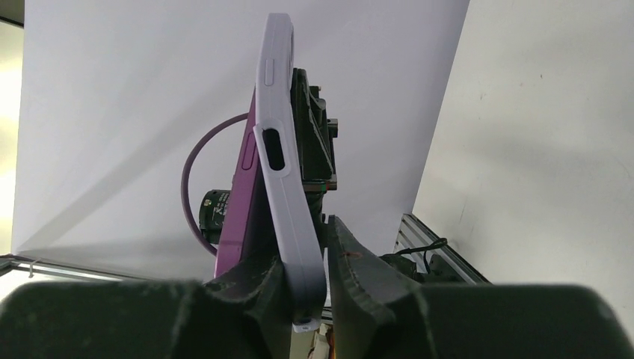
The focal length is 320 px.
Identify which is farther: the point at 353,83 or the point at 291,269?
the point at 353,83

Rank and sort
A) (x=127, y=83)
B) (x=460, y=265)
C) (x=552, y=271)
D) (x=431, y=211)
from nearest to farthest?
(x=552, y=271), (x=460, y=265), (x=431, y=211), (x=127, y=83)

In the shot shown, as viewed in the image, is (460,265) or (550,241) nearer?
(550,241)

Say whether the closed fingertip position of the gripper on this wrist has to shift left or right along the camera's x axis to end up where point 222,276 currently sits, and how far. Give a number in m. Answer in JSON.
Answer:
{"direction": "left", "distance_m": 0.022}

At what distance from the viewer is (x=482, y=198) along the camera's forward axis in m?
0.478

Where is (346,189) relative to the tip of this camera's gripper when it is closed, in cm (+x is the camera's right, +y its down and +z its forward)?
(7.1, -0.1, 62.4)

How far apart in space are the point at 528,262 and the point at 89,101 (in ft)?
2.843

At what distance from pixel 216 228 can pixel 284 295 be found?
25.6 centimetres

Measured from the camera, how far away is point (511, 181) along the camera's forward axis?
0.424 meters

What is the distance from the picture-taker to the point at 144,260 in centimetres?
78.9

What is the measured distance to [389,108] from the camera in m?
0.731

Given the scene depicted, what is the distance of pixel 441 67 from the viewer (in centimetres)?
71.1

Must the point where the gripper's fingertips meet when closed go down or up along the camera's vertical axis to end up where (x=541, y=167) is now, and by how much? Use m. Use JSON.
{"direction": "up", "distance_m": 0.036}

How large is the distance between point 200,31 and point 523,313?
78.1cm

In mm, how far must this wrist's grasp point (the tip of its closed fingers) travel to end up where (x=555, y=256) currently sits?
311

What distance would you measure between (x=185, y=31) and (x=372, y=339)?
77.6 cm

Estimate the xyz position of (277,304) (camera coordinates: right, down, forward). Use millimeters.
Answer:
(-9, 26, 70)

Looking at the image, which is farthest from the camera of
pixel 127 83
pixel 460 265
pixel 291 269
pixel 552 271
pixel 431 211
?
pixel 127 83

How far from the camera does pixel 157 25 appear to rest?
2.229 feet

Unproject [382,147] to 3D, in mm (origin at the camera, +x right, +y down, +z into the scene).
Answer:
(151, -81, 751)

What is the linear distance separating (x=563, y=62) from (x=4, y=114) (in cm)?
239.8

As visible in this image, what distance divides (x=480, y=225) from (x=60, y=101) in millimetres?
877

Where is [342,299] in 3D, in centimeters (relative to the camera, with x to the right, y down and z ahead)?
(0.6, 3.0, 8.2)

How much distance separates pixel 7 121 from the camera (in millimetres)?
1731

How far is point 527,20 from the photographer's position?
0.462 meters

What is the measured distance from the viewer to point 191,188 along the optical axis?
75.0 cm

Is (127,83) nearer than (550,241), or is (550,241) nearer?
(550,241)
